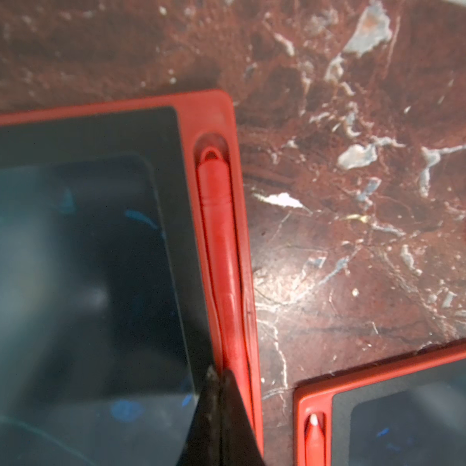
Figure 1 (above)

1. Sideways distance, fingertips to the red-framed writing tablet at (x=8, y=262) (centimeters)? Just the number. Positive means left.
+6.2
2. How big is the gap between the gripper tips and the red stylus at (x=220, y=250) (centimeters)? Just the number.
4.7
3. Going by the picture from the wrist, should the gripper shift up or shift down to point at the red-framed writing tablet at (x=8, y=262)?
up
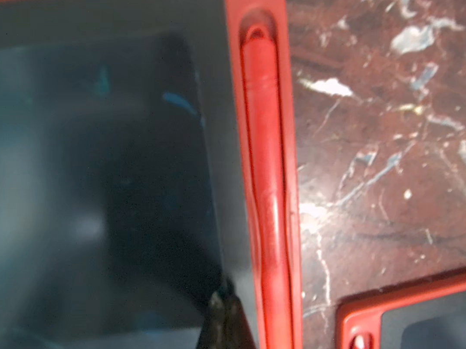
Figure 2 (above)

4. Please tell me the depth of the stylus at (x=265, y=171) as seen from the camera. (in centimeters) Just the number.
8.6
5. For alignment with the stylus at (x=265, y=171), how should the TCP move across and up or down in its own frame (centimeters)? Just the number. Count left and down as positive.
-1.2, -4.2
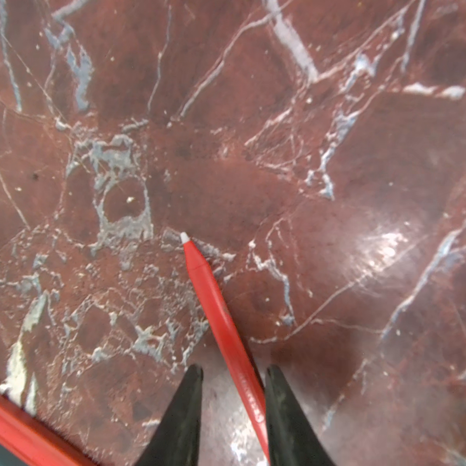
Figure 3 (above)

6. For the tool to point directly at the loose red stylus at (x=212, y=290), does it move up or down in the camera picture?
up
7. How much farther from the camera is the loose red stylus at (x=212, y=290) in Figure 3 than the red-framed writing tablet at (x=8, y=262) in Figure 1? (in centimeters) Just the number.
2.8
